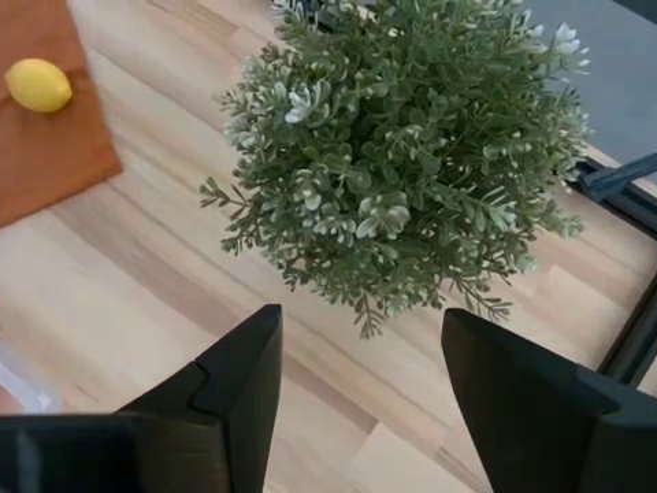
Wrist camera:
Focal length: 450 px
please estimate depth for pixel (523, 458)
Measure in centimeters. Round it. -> 8 cm
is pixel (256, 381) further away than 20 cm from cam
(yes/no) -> No
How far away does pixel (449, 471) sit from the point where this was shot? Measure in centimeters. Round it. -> 34 cm
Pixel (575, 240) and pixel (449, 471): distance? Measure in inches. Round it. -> 8 in
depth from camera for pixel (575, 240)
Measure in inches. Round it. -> 15 in
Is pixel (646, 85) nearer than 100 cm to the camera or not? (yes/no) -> No
